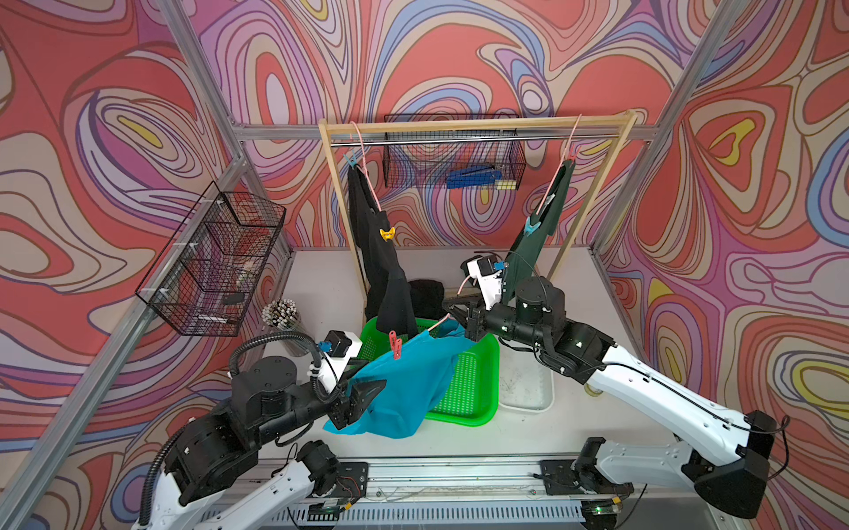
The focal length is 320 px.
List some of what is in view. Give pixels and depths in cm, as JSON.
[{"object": "metal rail base", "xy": [427, 494], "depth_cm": 74.3}, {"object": "black t-shirt", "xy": [392, 302], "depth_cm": 68.1}, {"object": "pine cone", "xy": [269, 312], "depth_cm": 82.3}, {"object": "wooden clothes rack frame", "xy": [327, 127], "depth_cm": 60.6}]
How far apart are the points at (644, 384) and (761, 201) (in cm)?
51.4
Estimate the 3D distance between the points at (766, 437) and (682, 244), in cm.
58.4
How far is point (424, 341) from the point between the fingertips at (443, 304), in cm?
8.2
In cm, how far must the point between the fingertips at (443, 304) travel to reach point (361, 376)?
20.8
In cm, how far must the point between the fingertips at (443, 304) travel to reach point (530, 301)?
20.9
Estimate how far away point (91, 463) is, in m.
0.531
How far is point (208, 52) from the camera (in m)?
0.771
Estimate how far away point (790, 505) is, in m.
0.606
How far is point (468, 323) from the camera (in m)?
0.605
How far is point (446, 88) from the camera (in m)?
0.852
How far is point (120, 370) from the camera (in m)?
0.558
